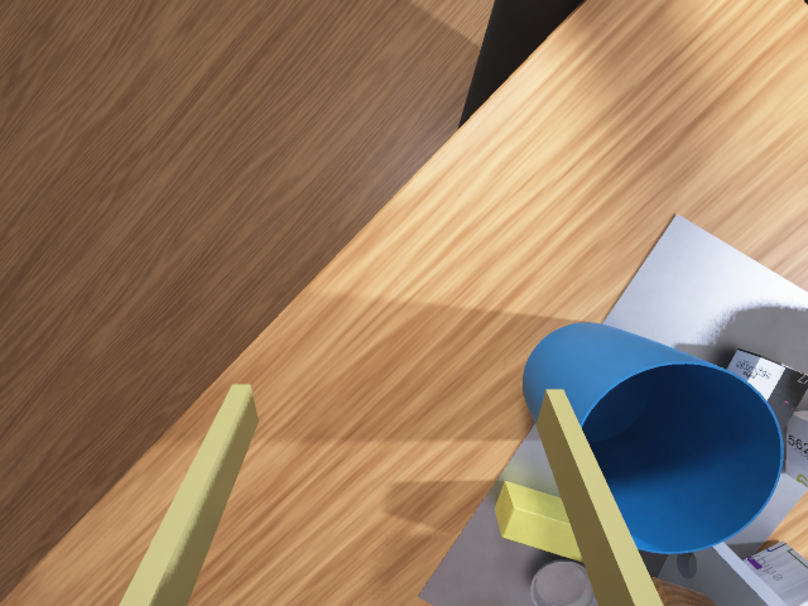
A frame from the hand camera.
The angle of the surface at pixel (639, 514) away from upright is 0°.
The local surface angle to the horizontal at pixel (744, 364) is 90°.
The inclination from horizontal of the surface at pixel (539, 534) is 0°.
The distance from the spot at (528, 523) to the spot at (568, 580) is 9.9 cm.
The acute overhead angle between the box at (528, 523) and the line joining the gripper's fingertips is 16°.
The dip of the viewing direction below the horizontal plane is 82°.
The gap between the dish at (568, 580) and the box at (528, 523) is 2.2 cm.
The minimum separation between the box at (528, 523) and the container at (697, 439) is 5.2 cm.
